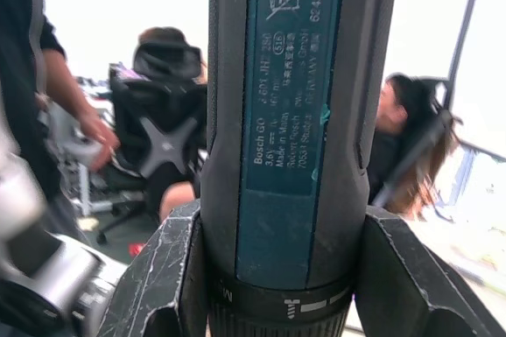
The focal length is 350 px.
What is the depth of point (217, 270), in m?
0.077
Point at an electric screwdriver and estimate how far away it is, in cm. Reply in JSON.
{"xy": [297, 70], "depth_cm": 6.0}
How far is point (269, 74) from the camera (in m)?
0.061
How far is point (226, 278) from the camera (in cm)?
7.6
